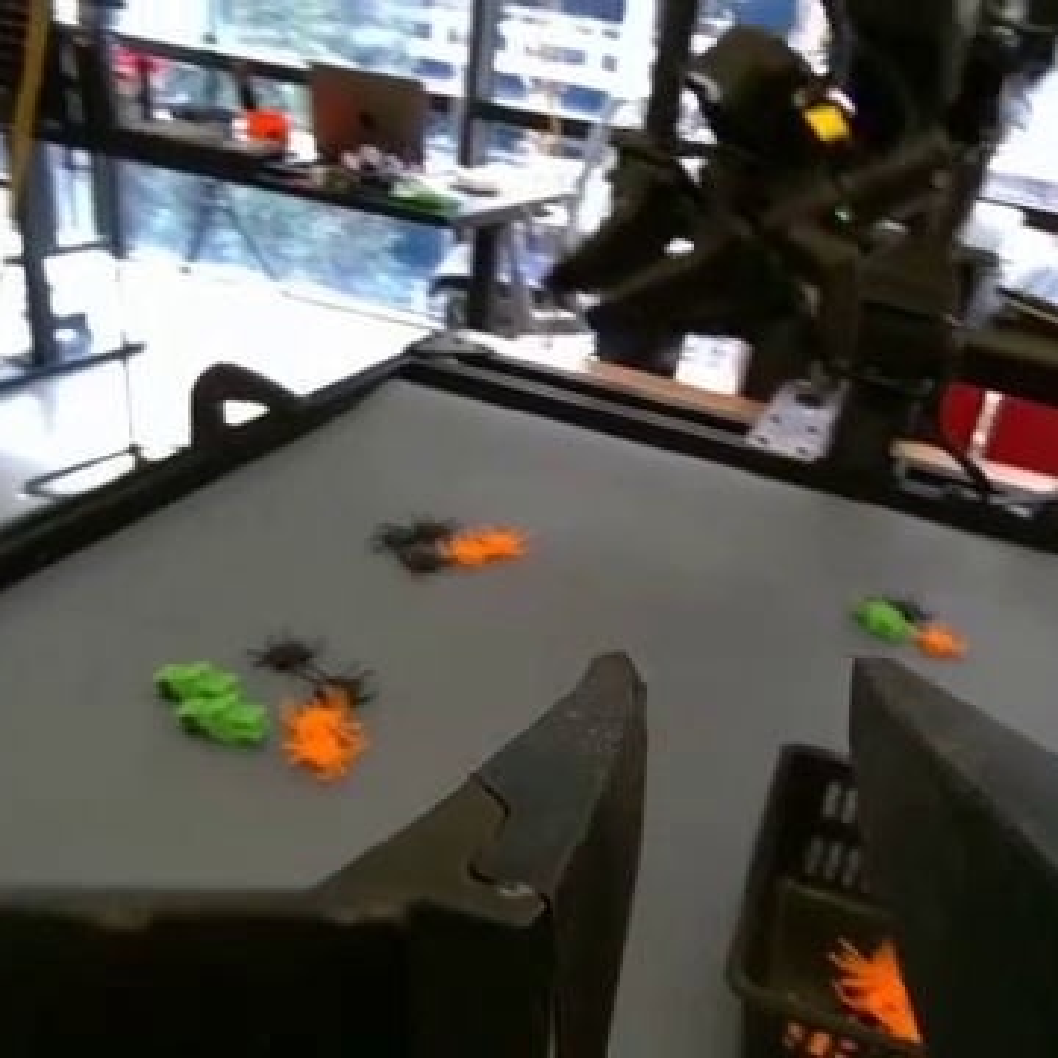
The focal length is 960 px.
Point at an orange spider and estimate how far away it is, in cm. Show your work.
Pixel: (324, 736)
Edges: (289, 756), (356, 720)
Apparent size = sqrt((356 - 289)**2 + (756 - 720)**2) = 76 px
Physical size ~ 3.1 cm
Depth = focal length * physical size / apparent size = 960 * 3.1 / 76 = 39.2 cm
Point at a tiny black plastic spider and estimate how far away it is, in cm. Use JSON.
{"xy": [286, 656], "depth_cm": 42.4}
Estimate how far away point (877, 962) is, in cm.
32.0
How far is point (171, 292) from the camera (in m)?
3.497
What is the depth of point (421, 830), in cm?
6.7
